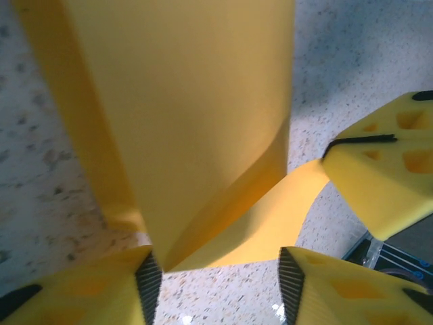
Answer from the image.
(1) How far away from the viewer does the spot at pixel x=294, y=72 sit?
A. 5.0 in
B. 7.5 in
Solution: A. 5.0 in
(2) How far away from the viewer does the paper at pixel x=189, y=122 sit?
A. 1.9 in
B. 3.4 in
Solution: B. 3.4 in
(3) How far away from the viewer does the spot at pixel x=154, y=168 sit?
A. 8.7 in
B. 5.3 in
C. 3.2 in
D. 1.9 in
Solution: C. 3.2 in
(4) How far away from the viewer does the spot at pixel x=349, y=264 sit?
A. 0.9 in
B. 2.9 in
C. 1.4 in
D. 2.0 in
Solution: B. 2.9 in
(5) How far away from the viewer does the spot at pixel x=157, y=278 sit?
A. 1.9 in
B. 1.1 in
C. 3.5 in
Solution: C. 3.5 in
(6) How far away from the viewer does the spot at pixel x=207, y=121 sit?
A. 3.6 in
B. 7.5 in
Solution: A. 3.6 in
